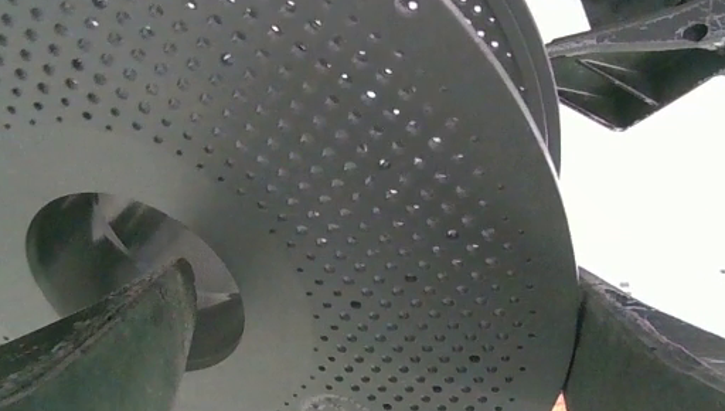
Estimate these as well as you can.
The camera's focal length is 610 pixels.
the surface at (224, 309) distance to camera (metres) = 0.167
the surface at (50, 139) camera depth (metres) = 0.138
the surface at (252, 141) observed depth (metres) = 0.127
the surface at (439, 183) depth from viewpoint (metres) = 0.121
